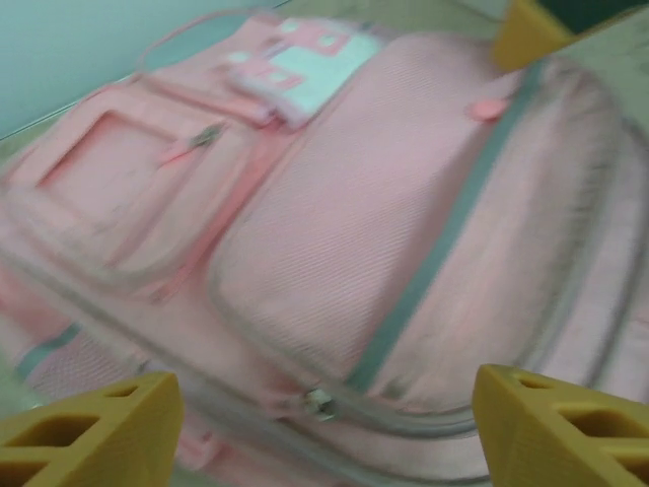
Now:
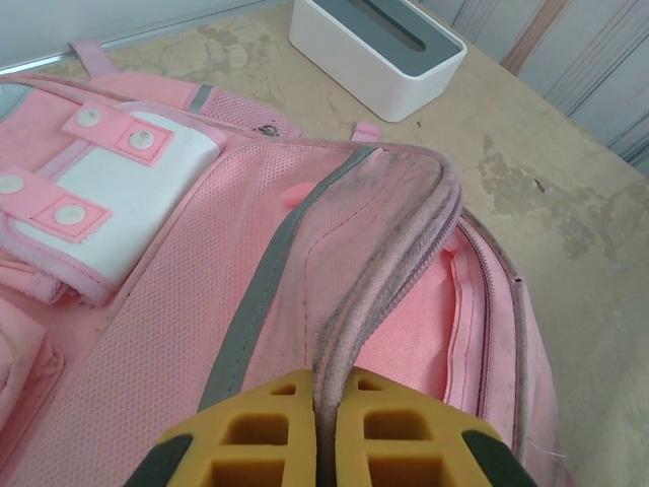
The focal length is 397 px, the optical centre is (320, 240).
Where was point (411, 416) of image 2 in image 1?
on the gripper
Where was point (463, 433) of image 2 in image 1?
on the gripper
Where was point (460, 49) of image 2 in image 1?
out of view
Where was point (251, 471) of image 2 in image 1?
on the gripper
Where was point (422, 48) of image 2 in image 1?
out of view
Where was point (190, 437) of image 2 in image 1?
on the gripper
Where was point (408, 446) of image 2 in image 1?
on the gripper
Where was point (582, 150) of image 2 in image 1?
out of view
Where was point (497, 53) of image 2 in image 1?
out of view
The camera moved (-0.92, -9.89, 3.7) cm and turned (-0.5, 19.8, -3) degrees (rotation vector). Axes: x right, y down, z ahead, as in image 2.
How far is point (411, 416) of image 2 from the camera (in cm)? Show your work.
Same point in image 1: it moves with the camera, so can't triangulate
Estimated depth: about 7.1 cm
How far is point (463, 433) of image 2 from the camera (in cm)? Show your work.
Same point in image 1: it moves with the camera, so can't triangulate
Estimated depth: about 6.3 cm
